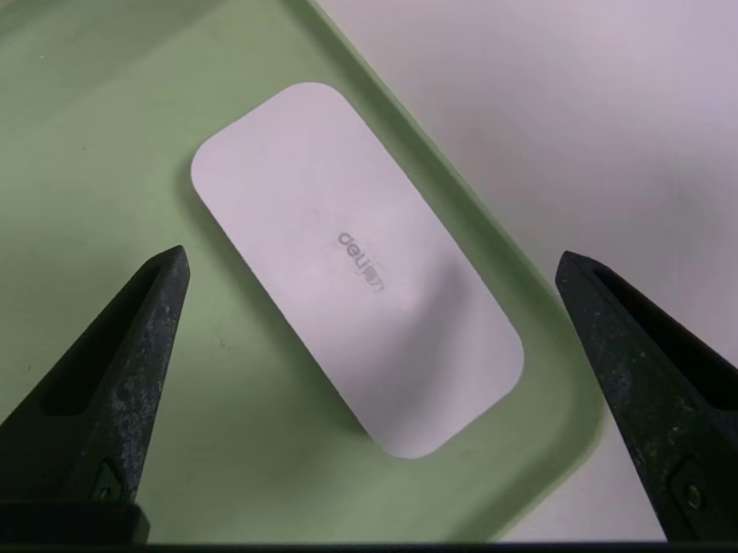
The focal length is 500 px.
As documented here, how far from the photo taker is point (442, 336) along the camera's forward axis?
16.6cm

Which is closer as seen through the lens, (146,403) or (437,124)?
(146,403)

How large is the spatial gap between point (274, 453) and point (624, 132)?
7.67 inches

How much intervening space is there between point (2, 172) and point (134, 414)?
15.4cm

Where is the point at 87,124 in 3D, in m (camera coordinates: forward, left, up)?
(0.187, 0.111, 0.060)

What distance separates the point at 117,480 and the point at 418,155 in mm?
160

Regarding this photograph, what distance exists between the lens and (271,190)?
0.539ft

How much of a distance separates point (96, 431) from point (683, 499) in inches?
3.59

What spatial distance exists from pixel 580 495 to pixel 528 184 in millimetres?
124

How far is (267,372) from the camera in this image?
185 mm

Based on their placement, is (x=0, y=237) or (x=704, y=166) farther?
(x=704, y=166)

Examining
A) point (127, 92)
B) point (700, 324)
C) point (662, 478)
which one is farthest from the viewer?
point (700, 324)

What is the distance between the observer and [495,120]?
0.211 m

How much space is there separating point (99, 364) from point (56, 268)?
12.2cm

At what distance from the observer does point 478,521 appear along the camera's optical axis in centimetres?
18.9

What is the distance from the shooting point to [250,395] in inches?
7.21

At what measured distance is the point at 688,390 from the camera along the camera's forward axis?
8.1cm

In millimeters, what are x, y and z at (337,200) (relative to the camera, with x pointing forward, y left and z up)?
(165, 11, 25)

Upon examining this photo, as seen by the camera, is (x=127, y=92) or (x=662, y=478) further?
(x=127, y=92)

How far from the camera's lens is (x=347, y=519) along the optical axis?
18.3cm

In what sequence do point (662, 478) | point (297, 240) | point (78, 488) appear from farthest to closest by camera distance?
point (297, 240)
point (662, 478)
point (78, 488)

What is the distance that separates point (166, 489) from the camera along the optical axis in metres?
0.175

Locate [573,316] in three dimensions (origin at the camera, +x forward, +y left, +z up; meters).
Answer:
(0.119, -0.047, -0.009)
